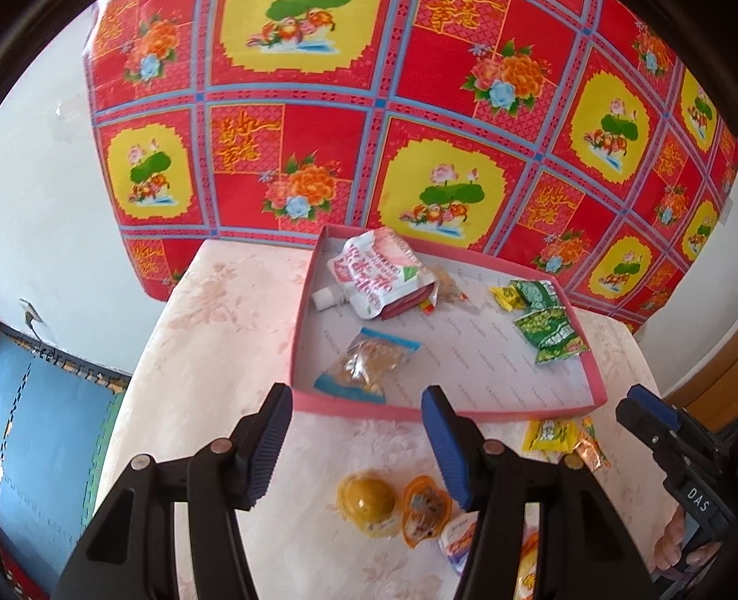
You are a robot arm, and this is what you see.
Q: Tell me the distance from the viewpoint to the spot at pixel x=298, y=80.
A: 16.5 cm
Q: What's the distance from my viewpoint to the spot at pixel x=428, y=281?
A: 22.7 cm
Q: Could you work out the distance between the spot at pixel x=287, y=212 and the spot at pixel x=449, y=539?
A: 28.8 cm
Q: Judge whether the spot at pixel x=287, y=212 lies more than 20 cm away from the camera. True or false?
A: True
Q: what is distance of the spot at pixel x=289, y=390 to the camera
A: 10.8 cm
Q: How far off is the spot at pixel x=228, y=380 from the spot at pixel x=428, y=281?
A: 16.7 cm
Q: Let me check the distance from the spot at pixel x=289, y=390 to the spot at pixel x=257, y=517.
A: 9.1 cm
